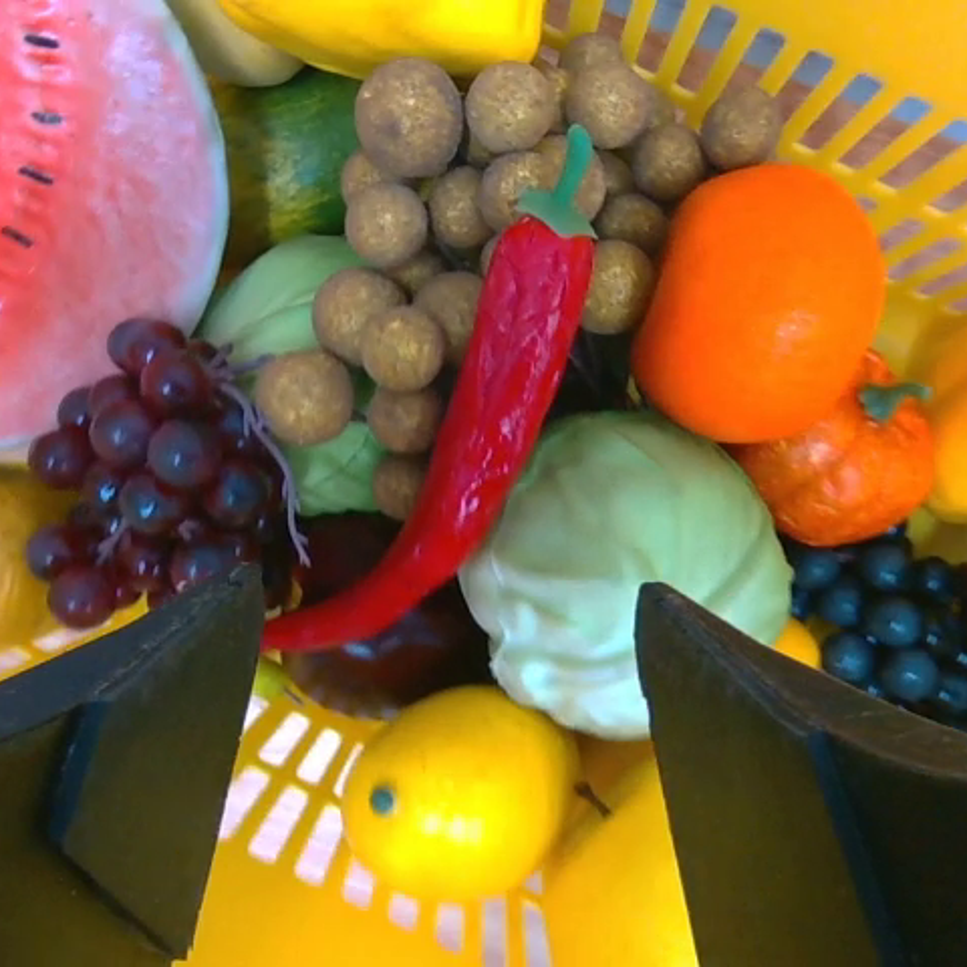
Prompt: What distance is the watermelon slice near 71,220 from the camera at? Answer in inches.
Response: 8.7 in.

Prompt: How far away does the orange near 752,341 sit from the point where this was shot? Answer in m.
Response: 0.198 m.

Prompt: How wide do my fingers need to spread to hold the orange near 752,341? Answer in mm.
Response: 56 mm.

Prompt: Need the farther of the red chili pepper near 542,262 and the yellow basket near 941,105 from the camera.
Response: The yellow basket.

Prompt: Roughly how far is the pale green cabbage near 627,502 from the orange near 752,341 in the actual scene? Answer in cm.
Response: 5.1 cm.

